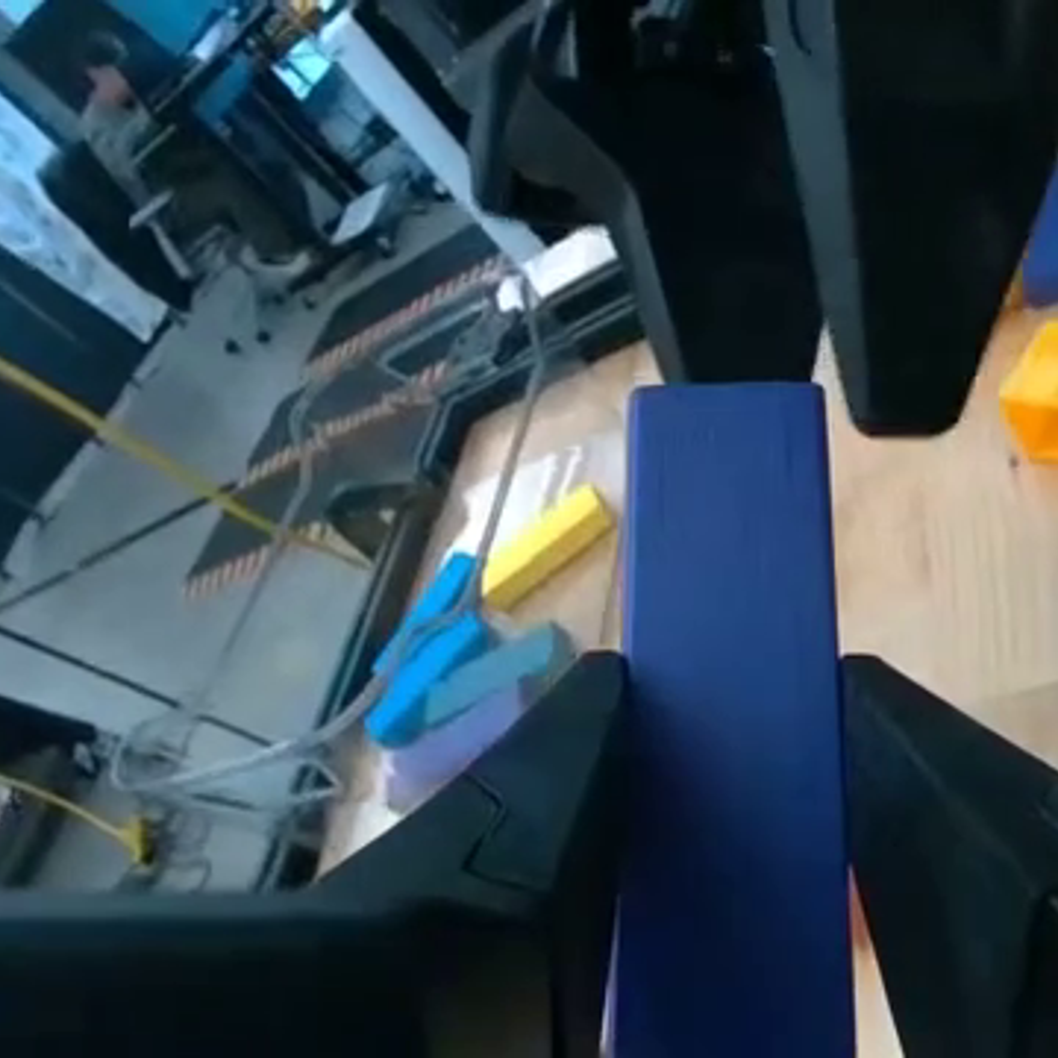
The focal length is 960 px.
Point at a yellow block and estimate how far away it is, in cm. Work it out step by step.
Position in the image: (577, 518)
Endpoints: (482, 595), (602, 501)
Span in the image = sqrt((602 - 482)^2 + (595 - 501)^2) = 152 px
True span ≈ 7.5 cm
Distance = focal length * true span / span in the image = 960 * 7.5 / 152 = 47.4 cm
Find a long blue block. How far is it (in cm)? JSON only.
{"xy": [736, 985], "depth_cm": 9.0}
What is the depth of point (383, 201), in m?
4.03
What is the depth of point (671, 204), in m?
0.15
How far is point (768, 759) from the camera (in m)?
0.10
